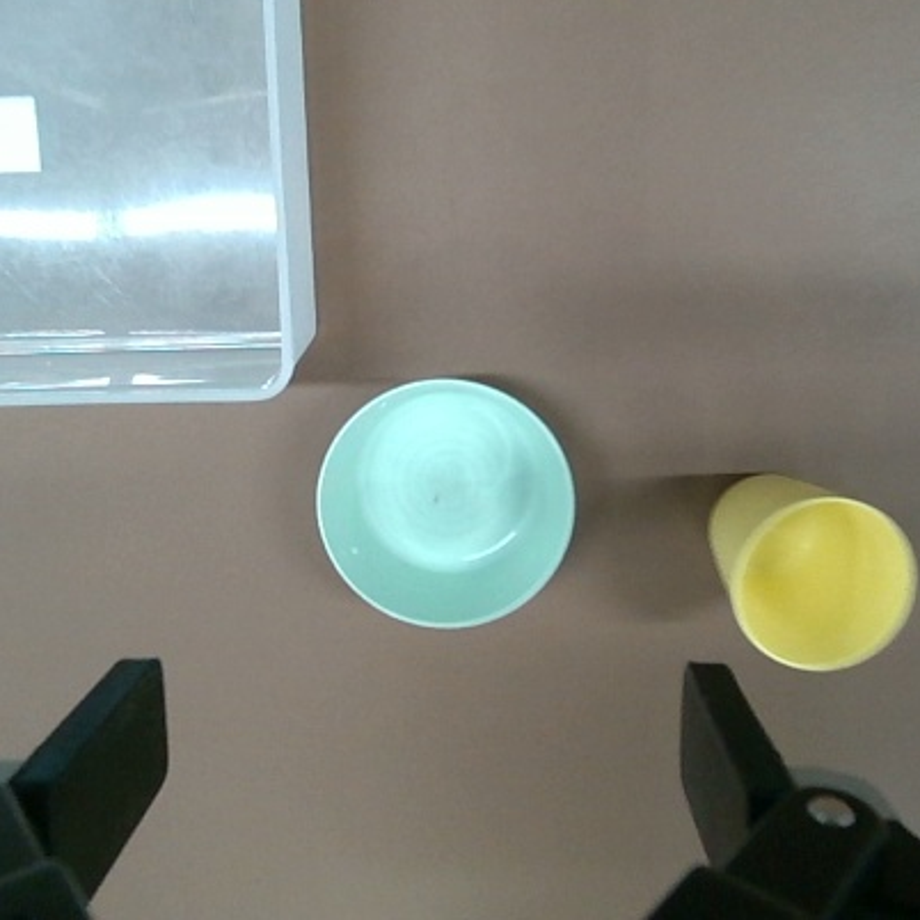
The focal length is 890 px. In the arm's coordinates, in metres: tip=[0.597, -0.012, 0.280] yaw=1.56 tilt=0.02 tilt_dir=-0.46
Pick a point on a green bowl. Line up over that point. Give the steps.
Green bowl: pixel (442, 479)
Going straight down, the gripper lands at: (464, 441)
Offset right in the image ≈ -0.012 m
Offset up in the image ≈ -0.019 m
Image right, in the arm's axes = (cos(yaw), sin(yaw)) = (cos(1.56), sin(1.56)) = (0.011, 1.000)
Image up, in the arm's axes = (-sin(yaw), cos(yaw)) = (-1.000, 0.011)
Move = offset right × image right + offset up × image up = -0.012 × (0.011, 1.000) + (-0.019) × (-1.000, 0.011) = (0.019, -0.012) m
New position = tip + move = (0.597, -0.012) + (0.019, -0.012) = (0.616, -0.024) m
Distance to move = √(0.019² + (-0.012)²) = 0.022 m
Lined up before the move (within 0.02 m)? 0.022 ≥ 0.02, so no
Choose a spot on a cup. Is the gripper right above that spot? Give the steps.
Cup: pixel (820, 575)
Going straight down, the gripper lands at: (464, 441)
Offset right in the image ≈ 0.174 m
Offset up in the image ≈ -0.067 m
Image right, in the arm's axes = (cos(yaw), sin(yaw)) = (cos(1.56), sin(1.56)) = (0.011, 1.000)
Image up, in the arm's axes = (-sin(yaw), cos(yaw)) = (-1.000, 0.011)
Move = offset right × image right + offset up × image up = 0.174 × (0.011, 1.000) + (-0.067) × (-1.000, 0.011) = (0.069, 0.173) m
New position = tip + move = (0.597, -0.012) + (0.069, 0.173) = (0.666, 0.161) m
Distance to move = √(0.069² + 0.173²) = 0.186 m
Lined up (within 0.02 m)? 0.186 ≥ 0.02, so no
